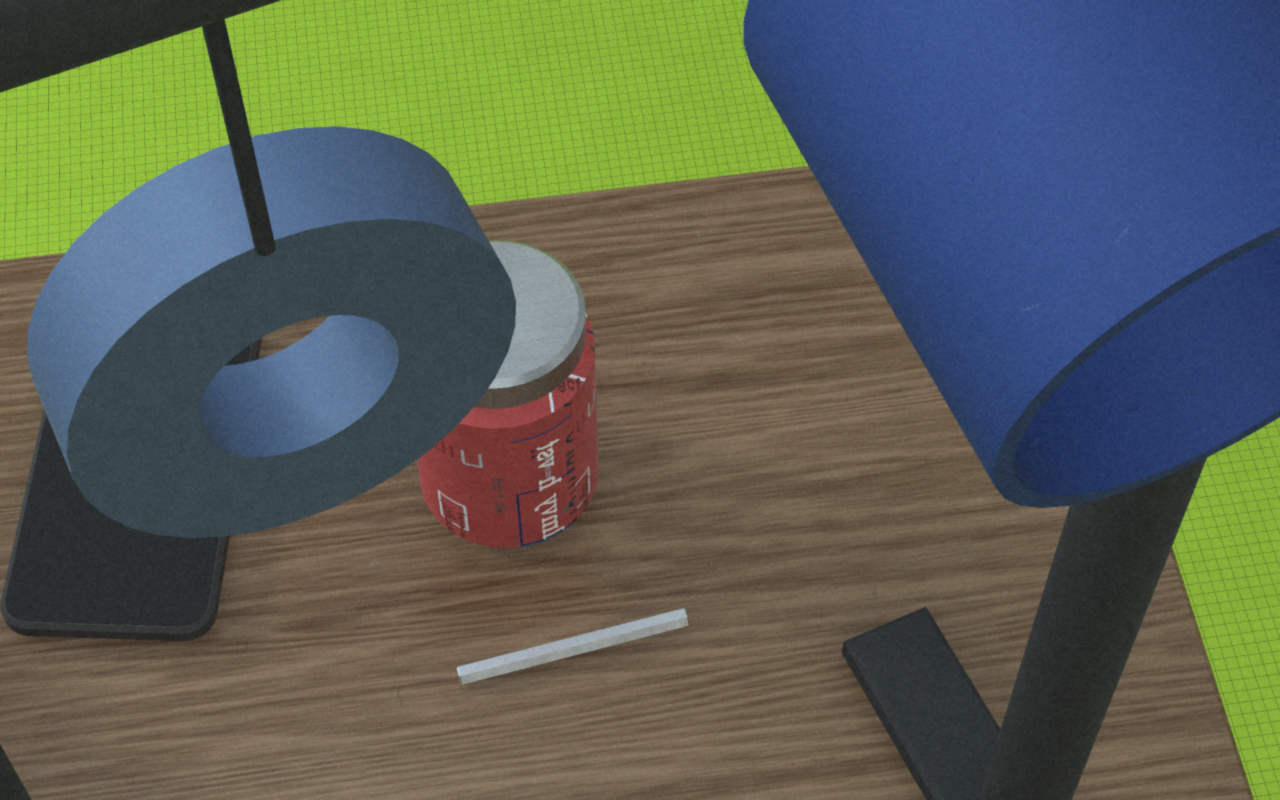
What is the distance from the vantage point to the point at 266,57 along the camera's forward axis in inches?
72.31

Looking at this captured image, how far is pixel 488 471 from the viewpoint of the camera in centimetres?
69.5

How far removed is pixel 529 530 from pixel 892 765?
13.9 centimetres

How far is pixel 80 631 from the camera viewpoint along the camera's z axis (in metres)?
0.72

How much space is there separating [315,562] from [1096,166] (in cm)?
50.0

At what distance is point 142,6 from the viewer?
0.25 m

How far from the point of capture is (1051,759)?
1.962 ft

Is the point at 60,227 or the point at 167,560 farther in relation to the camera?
the point at 60,227

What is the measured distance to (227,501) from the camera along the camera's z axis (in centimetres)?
35.1

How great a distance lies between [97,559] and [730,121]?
3.712ft

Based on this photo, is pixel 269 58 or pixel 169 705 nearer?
pixel 169 705

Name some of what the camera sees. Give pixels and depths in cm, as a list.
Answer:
- jar (525, 420): 67.5 cm

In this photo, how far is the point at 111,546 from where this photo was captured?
73.2 centimetres

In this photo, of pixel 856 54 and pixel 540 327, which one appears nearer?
pixel 856 54

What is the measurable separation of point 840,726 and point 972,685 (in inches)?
1.71

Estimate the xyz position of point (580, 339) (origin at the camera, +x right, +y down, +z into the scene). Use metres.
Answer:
(-0.018, -0.018, 0.672)

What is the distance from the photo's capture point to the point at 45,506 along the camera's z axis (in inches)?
29.17

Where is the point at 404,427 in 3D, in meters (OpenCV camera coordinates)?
(-0.038, 0.004, 0.357)
